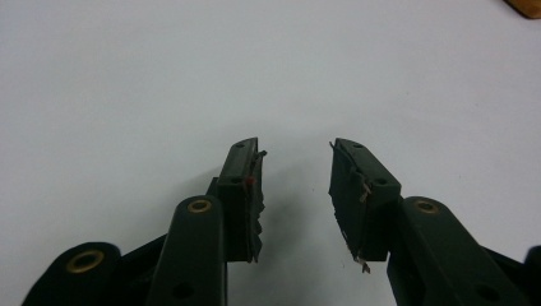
From the lens, the point at column 490, row 101 is about 166 millimetres away.
The depth at the point at column 360, row 109 is 158 millimetres.
In the depth comparison of the point at column 388, row 175 and the point at column 456, row 65, the closer one is the point at column 388, row 175.
The point at column 508, row 254 appears at a camera distance of 120 millimetres.
The depth of the point at column 88, row 23 is 191 millimetres.
